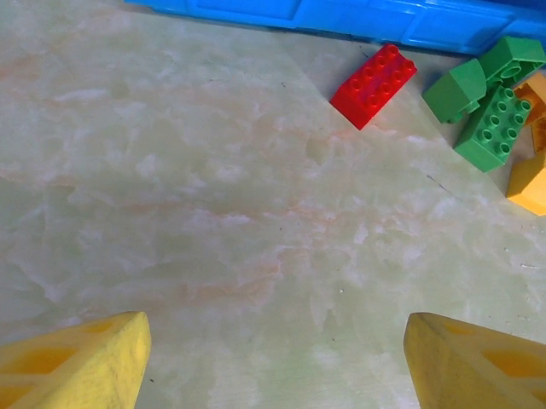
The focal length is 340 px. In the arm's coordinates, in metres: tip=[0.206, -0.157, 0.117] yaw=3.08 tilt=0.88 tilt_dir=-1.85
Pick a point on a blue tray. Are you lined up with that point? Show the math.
Blue tray: at (454, 25)
Going straight down, the gripper lands at: (232, 315)
Offset right in the image ≈ 0.143 m
Offset up in the image ≈ 0.198 m
Image right, in the arm's axes = (cos(yaw), sin(yaw)) = (cos(3.08), sin(3.08)) = (-0.998, 0.062)
Image up, in the arm's axes = (-sin(yaw), cos(yaw)) = (-0.062, -0.998)
Move = offset right · image right + offset up · image up = 0.143 · (-0.998, 0.062) + 0.198 · (-0.062, -0.998) = (-0.155, -0.189) m
New position = tip + move = (0.206, -0.157) + (-0.155, -0.189) = (0.051, -0.346) m
Distance to move = √((-0.155)² + (-0.189)²) = 0.244 m
Lined up (within 0.02 m)? 0.244 ≥ 0.02, so no
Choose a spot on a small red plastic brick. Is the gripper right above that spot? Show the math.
Small red plastic brick: at (374, 84)
Going straight down, the gripper lands at: (232, 315)
Offset right in the image ≈ 0.089 m
Offset up in the image ≈ 0.156 m
Image right, in the arm's axes = (cos(yaw), sin(yaw)) = (cos(3.08), sin(3.08)) = (-0.998, 0.062)
Image up, in the arm's axes = (-sin(yaw), cos(yaw)) = (-0.062, -0.998)
Move = offset right · image right + offset up · image up = 0.089 · (-0.998, 0.062) + 0.156 · (-0.062, -0.998) = (-0.098, -0.150) m
New position = tip + move = (0.206, -0.157) + (-0.098, -0.150) = (0.108, -0.307) m
Distance to move = √((-0.098)² + (-0.150)²) = 0.179 m
Lined up (within 0.02 m)? 0.179 ≥ 0.02, so no
